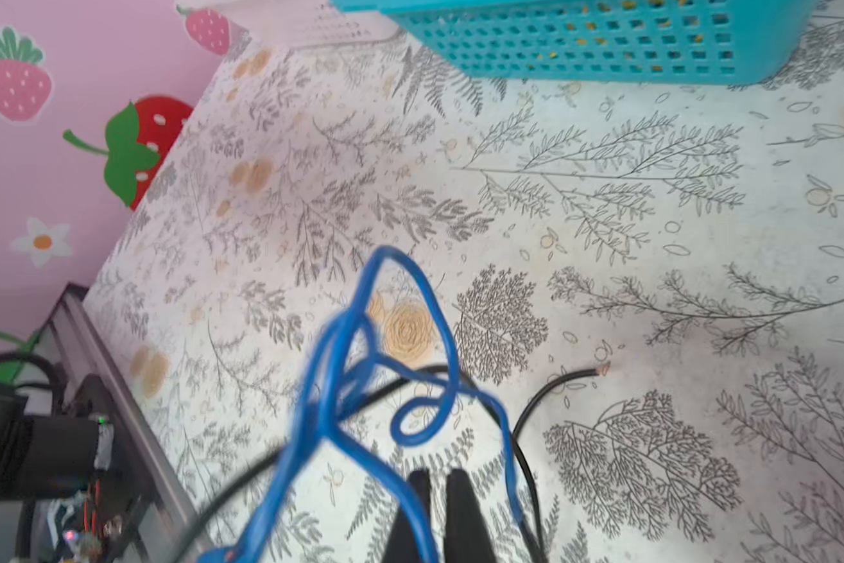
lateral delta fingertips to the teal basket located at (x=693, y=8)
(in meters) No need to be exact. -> right: 0.10 meters
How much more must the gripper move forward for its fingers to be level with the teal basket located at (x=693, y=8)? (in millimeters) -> 124 millimeters
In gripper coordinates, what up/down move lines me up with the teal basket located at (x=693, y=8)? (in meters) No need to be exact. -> up: 0.09 meters
